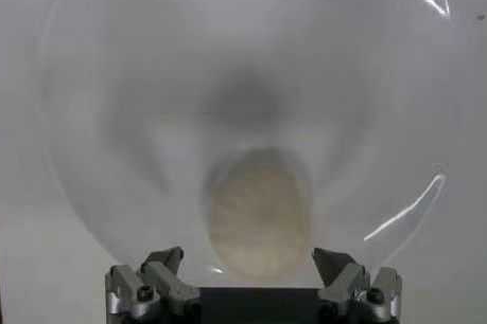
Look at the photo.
the baozi width (mm): 85
